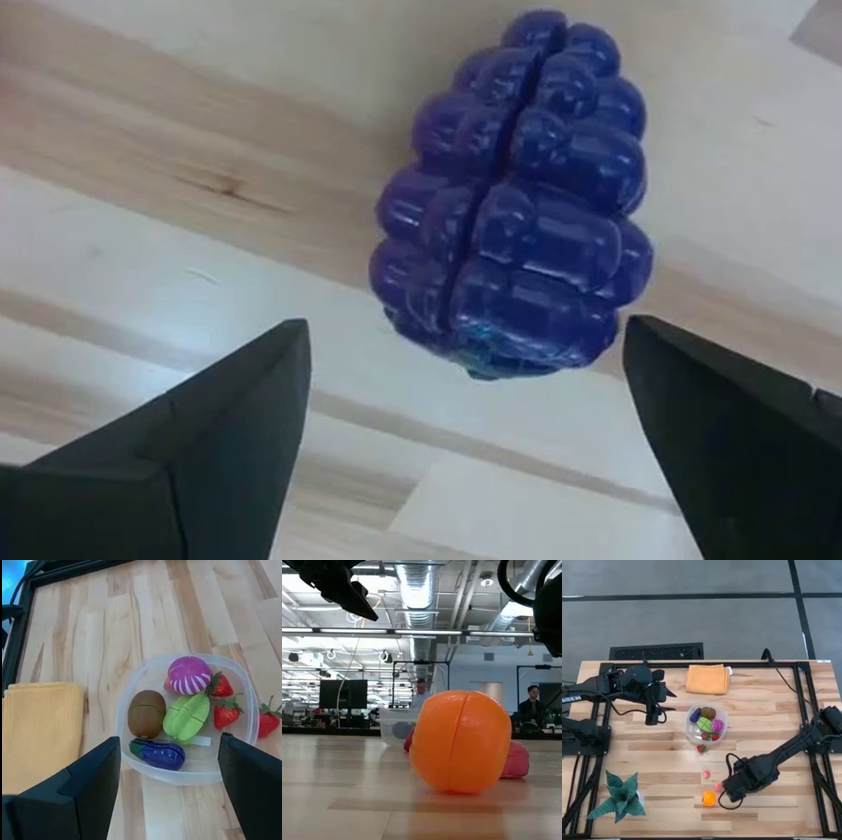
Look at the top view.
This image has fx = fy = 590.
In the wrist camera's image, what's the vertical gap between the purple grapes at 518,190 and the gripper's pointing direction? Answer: Up 31 mm
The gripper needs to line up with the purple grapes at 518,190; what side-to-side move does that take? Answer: Right 5 mm
